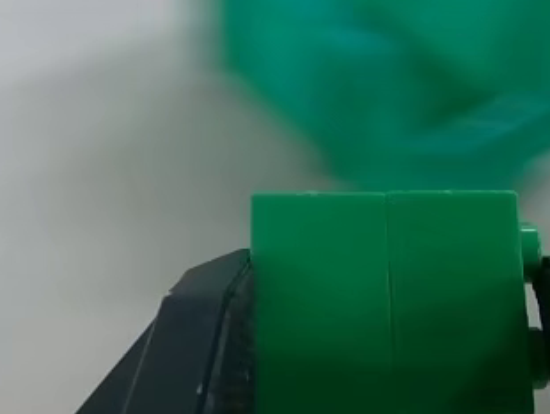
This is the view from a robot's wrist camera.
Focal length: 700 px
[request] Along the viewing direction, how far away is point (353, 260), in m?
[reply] Around 0.098 metres.
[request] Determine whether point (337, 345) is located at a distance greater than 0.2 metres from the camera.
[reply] No.
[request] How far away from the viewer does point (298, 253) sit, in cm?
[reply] Around 10.0 centimetres.
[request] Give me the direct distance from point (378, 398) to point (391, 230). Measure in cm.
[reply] Around 2.4 centimetres.
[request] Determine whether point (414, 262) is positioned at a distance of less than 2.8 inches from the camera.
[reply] No.
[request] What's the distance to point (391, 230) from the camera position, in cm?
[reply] Around 9.9 centimetres.
